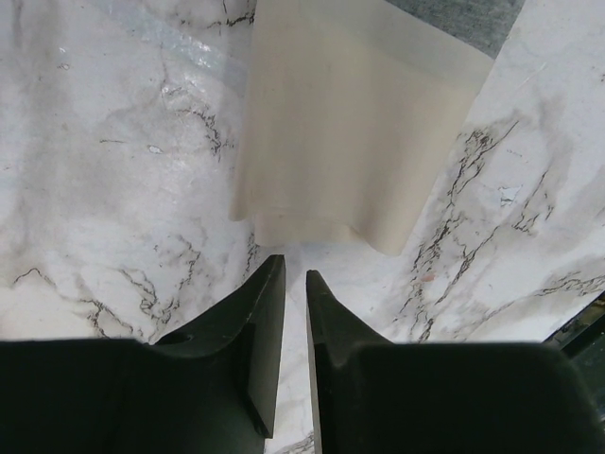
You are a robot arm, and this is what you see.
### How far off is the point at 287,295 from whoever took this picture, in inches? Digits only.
6.8

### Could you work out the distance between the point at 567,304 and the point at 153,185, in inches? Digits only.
8.1

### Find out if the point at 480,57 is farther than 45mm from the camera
yes

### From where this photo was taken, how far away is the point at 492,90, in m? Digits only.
0.128

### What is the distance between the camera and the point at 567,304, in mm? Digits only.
189

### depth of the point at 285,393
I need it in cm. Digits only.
21.4

